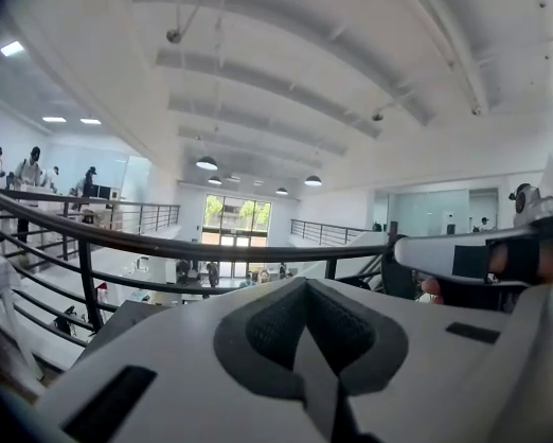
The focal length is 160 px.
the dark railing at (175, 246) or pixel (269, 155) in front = The dark railing at (175, 246)
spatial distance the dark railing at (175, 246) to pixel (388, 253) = 1.20 m
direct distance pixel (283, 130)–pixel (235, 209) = 3.98 m
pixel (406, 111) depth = 2.14 m
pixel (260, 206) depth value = 7.25 m
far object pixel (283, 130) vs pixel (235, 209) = Pixel (235, 209)
